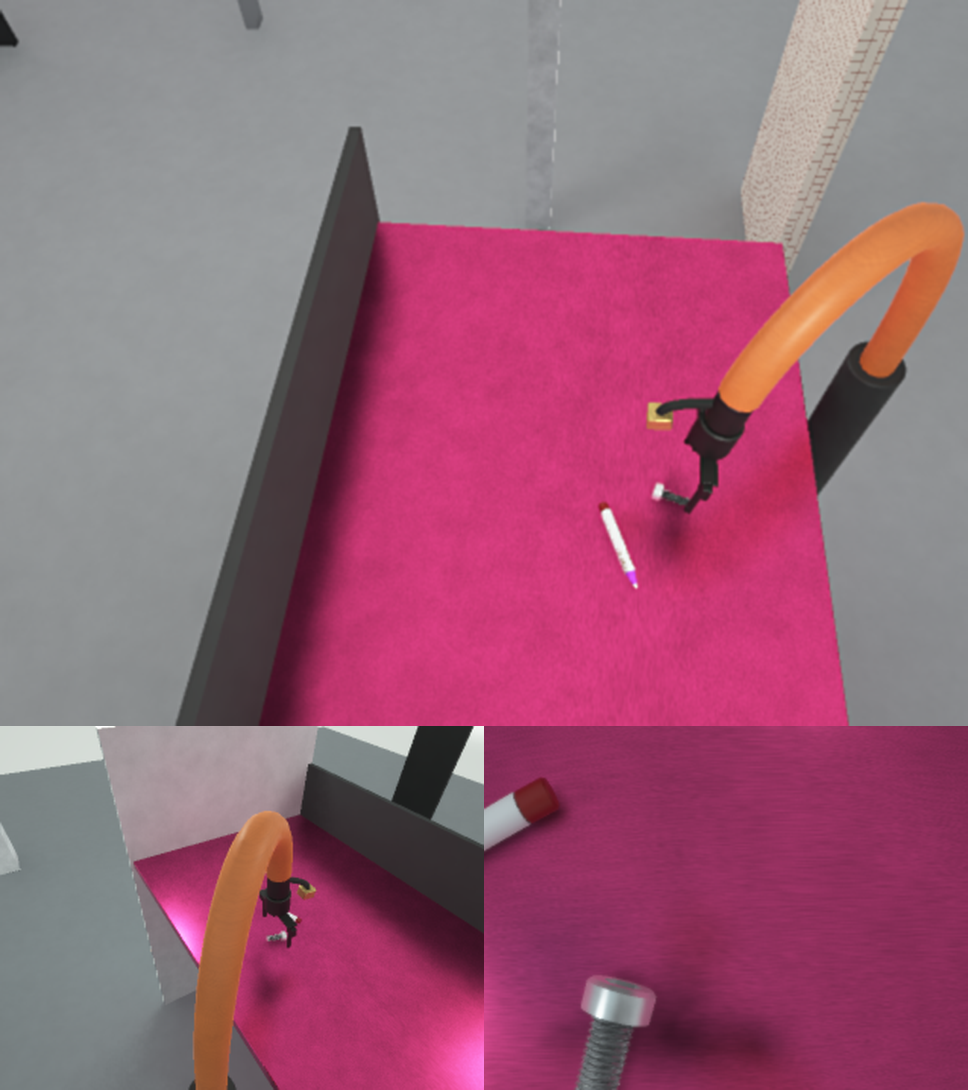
The point at column 831, row 1072 appears at a camera distance of 0.164 m.
In this photo, of the bolt at column 607, row 1044 and the point at column 860, row 1055, the more distant one is the point at column 860, row 1055.
Between the bolt at column 607, row 1044 and the point at column 780, row 773, the distance is 0.120 m.
The z-distance from the camera to the point at column 574, row 1022 is 0.159 m.
